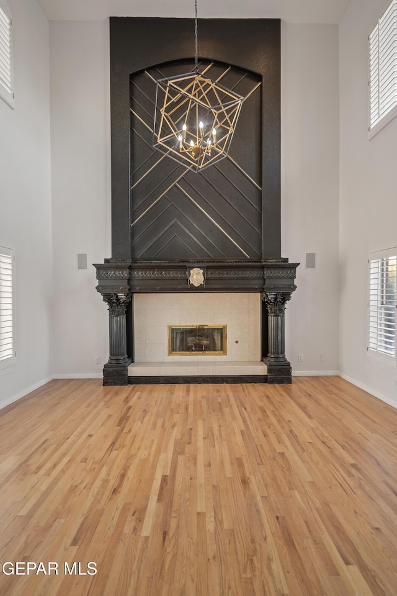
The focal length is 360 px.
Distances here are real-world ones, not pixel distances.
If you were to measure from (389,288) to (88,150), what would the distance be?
5158 millimetres

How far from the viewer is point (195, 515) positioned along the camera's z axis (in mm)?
2229

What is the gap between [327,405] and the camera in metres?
4.49

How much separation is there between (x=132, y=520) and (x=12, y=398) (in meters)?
3.36

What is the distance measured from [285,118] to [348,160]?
1.31m

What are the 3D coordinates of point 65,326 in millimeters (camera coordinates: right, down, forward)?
(-2270, 481, 6152)

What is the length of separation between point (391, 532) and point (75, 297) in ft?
17.6

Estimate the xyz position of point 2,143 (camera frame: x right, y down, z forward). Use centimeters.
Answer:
(-253, -199, 466)

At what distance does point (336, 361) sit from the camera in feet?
20.5

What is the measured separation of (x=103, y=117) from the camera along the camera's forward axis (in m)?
6.10

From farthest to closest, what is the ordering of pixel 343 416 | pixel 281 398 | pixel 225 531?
pixel 281 398, pixel 343 416, pixel 225 531

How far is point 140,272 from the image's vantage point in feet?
19.0

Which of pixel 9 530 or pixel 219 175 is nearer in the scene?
pixel 9 530

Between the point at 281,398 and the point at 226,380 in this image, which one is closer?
the point at 281,398

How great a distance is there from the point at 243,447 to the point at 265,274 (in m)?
3.11

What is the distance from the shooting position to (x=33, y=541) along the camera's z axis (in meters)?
2.01

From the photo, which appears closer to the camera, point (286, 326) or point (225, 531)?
point (225, 531)

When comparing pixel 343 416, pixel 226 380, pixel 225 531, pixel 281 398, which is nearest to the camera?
pixel 225 531

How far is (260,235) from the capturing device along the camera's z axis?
242 inches

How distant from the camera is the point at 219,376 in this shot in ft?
18.9

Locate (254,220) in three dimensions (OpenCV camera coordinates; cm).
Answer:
(95, -131, 614)

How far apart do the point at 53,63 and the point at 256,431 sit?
6616 millimetres

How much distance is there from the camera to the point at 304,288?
6.20 m
